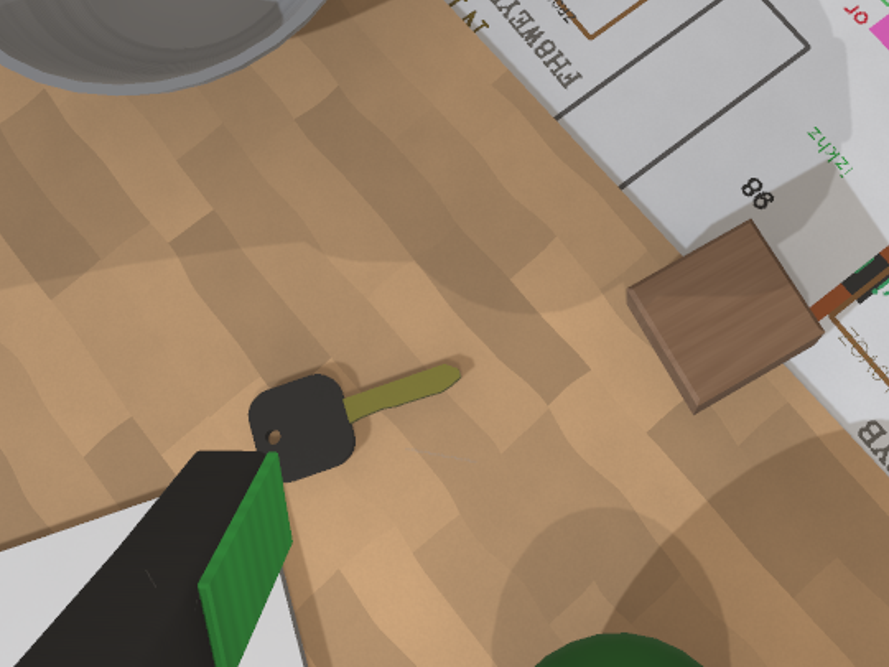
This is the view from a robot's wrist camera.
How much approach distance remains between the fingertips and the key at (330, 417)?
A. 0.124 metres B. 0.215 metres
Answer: A
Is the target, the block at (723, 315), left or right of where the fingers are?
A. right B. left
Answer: A
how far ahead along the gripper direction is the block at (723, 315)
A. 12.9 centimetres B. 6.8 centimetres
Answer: A
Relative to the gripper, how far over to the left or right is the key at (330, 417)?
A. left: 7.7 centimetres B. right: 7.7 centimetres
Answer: A
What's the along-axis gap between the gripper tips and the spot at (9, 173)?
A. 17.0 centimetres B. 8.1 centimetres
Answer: A
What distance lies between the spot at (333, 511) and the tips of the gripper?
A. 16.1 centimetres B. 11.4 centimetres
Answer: A
